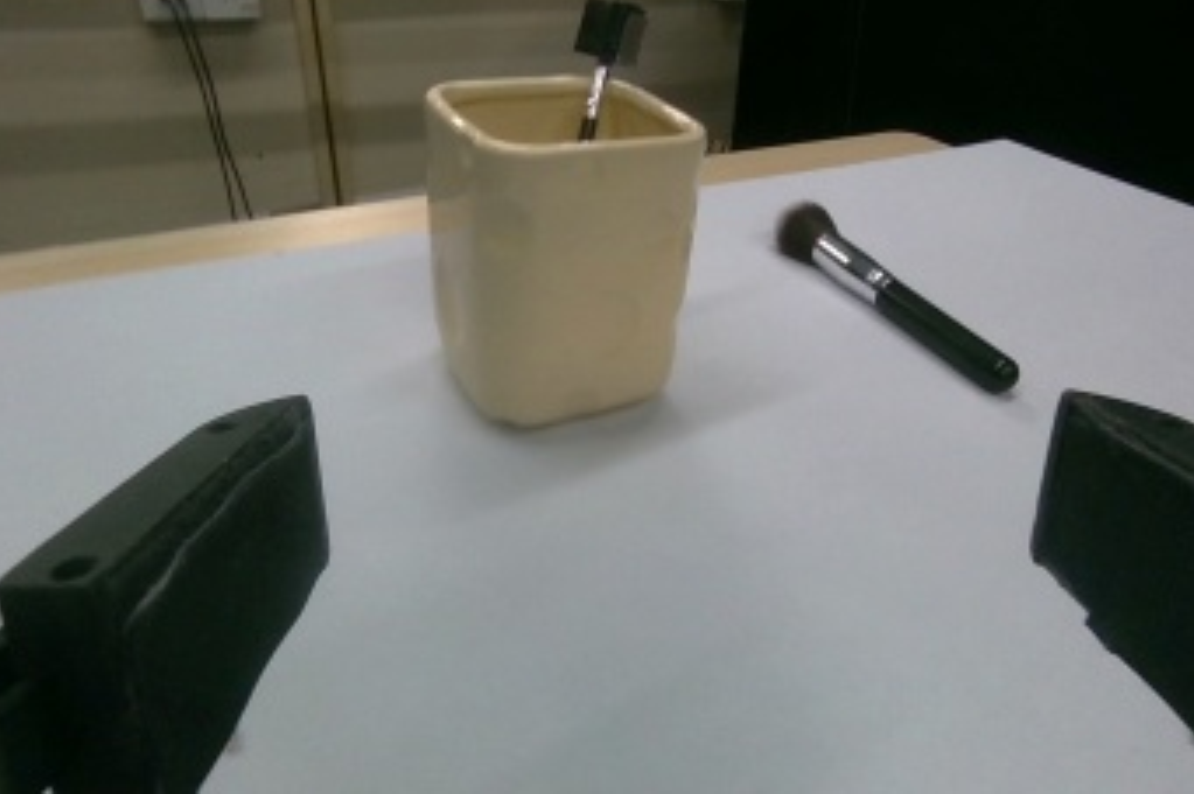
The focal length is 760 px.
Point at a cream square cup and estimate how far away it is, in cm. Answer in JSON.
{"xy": [558, 211], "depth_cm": 23.3}
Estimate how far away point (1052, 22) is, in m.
1.081
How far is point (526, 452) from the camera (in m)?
0.276
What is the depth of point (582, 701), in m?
0.196
